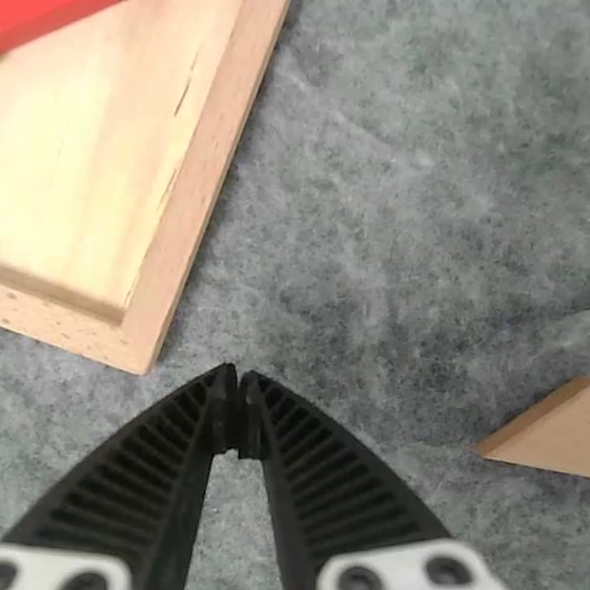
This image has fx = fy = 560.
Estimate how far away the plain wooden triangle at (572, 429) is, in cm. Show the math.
Real span ≈ 2.4 cm
Opposite edges: (565, 472), (582, 378)
Span in pixels = √((582 − 565)² + (472 − 378)²) = 96 px
Distance = focal length × real span ÷ span in pixels = 560 × 2.4 ÷ 96 = 14.0 cm
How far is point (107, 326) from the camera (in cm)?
13.1
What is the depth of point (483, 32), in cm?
14.2
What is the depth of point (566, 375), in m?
0.146
